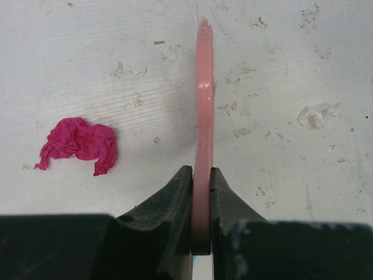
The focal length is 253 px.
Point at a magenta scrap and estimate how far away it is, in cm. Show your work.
Location: (79, 143)
Edges: (46, 141), (117, 149)
Span in the image = √((117 − 46)² + (149 − 141)²) = 71 px
True span ≈ 7.1 cm
Distance from the camera = focal length × true span / span in the image = 253 × 7.1 / 71 = 25.3 cm
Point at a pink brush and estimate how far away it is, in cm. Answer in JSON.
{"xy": [203, 105], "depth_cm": 15.1}
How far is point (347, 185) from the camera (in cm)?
34.4
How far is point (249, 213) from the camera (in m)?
0.082
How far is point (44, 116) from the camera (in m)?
0.263
